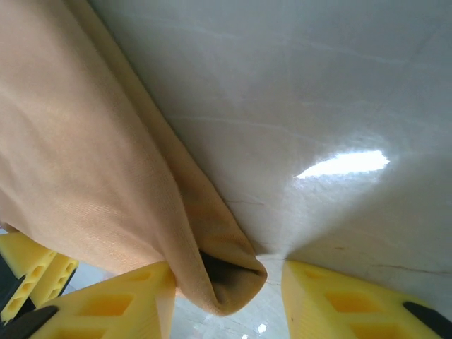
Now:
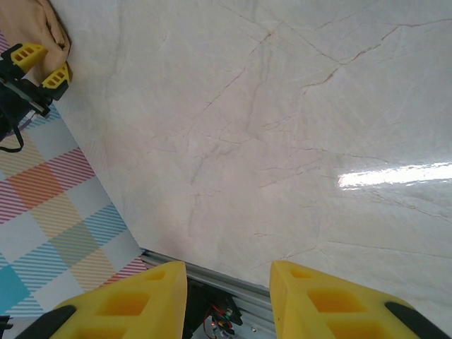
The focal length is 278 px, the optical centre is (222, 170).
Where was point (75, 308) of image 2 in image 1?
on the gripper
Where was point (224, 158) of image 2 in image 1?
hidden
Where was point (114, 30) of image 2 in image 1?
out of view
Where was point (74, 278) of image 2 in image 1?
out of view
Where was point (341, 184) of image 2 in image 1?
out of view
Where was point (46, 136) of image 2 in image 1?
out of view
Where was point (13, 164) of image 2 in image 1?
out of view
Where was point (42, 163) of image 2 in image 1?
out of view
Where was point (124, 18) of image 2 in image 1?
out of view
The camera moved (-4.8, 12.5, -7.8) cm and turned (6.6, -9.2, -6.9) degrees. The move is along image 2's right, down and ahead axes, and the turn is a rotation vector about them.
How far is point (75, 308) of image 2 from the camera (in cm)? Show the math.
In image 1: it moves with the camera, so can't triangulate
Estimated depth ≈ 6.2 cm
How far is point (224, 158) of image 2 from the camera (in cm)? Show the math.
In image 1: hidden, so can't triangulate
Estimated depth ≈ 30.4 cm
